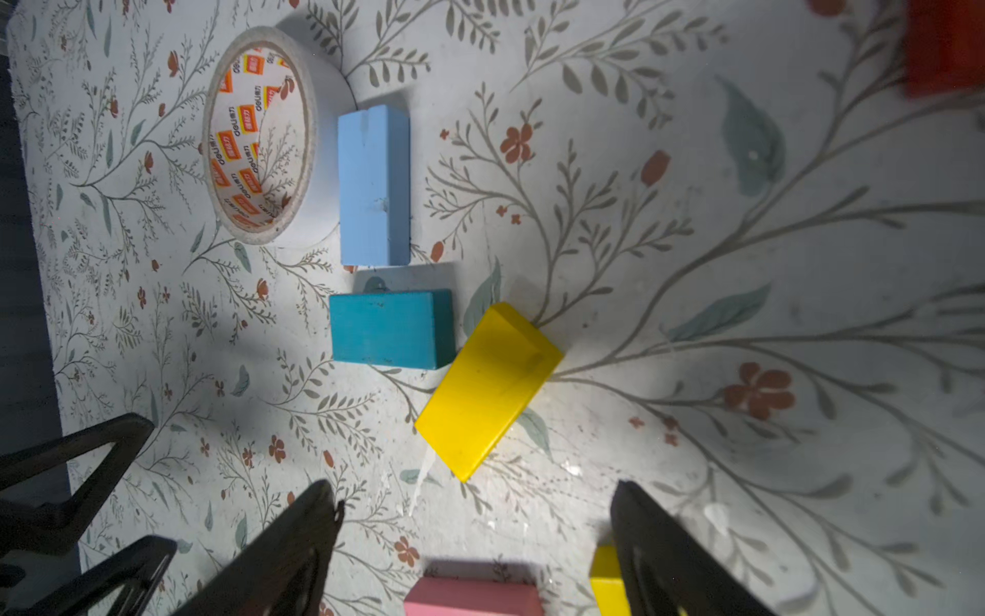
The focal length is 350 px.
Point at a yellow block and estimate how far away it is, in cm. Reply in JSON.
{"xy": [508, 360], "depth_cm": 12.0}
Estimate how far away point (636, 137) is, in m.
0.110
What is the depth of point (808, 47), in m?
0.090
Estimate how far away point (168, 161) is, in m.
0.253
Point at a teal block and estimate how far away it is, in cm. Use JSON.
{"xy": [388, 328], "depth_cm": 14.6}
